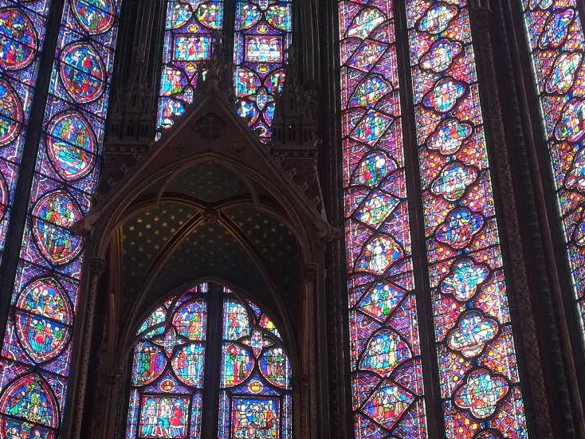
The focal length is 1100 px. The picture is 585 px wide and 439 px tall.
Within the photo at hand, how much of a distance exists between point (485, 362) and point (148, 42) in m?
6.25

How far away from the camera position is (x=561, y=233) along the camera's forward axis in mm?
11214

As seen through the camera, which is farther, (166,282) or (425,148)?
(425,148)

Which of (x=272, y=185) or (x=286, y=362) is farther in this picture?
(x=286, y=362)

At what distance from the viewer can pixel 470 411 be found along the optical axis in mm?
11064

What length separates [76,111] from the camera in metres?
13.6

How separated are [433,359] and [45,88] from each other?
5.74m

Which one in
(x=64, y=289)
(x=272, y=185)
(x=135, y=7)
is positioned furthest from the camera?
(x=135, y=7)

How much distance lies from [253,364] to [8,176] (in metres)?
3.54

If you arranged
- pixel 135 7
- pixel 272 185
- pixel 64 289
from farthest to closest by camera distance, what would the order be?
1. pixel 135 7
2. pixel 64 289
3. pixel 272 185

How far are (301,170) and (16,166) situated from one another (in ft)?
12.7

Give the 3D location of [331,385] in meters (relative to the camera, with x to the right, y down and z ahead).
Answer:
(0.41, 1.76, 11.66)

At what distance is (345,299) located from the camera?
41.0 feet

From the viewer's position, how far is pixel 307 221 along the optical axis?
989 centimetres

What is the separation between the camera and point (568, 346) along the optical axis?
1045 centimetres

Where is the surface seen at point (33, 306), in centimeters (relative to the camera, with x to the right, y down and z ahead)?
(-282, 95, 1183)

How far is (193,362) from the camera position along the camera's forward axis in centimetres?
1217

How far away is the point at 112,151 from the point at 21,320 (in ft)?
8.10

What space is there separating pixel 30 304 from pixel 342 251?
3.63 metres

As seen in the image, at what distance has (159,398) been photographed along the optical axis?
11.9 metres

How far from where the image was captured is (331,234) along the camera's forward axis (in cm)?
999

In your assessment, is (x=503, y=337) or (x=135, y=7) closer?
(x=503, y=337)

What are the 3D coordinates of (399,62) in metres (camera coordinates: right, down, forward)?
(1.33, -1.96, 14.12)
